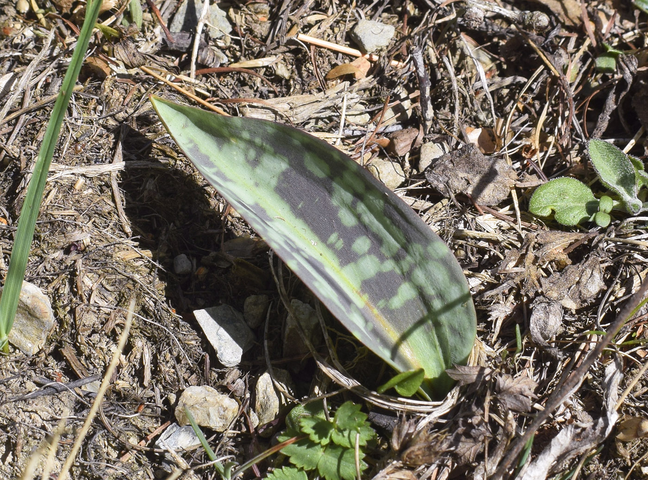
Prompt: Compute the depth of the gray stone at <31, 320> in camera coordinates. A rough figure will do.
Response: The depth is 16 cm.

